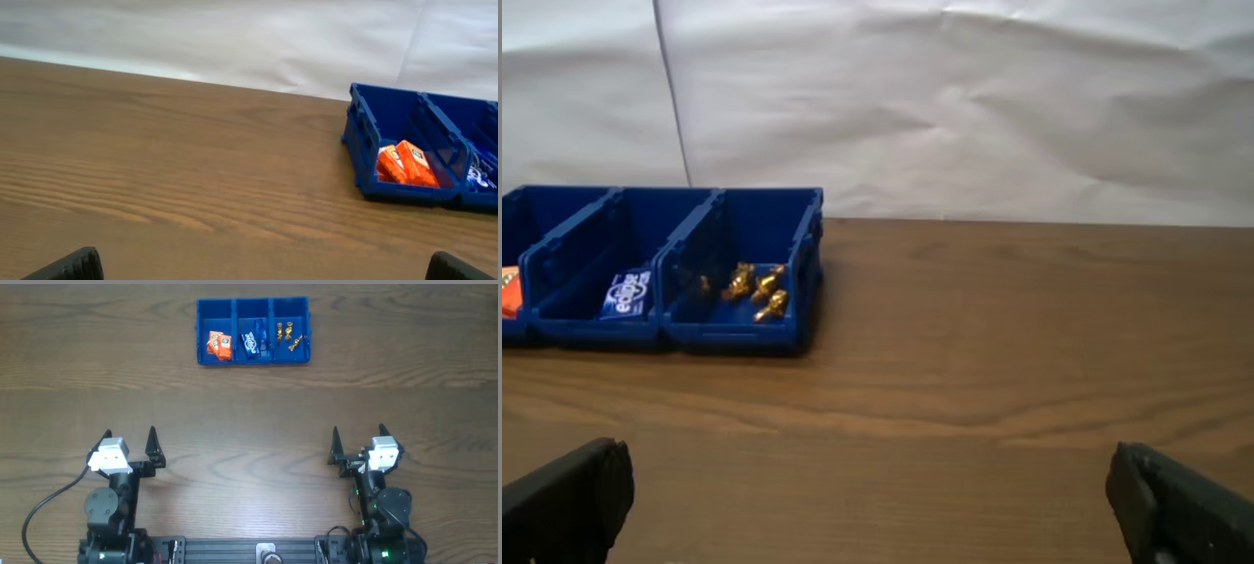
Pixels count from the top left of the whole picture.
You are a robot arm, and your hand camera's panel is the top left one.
How far is the tray located at column 389, row 190 from the end effector fingertips? Report lengths in meters.
=> 0.300 meters
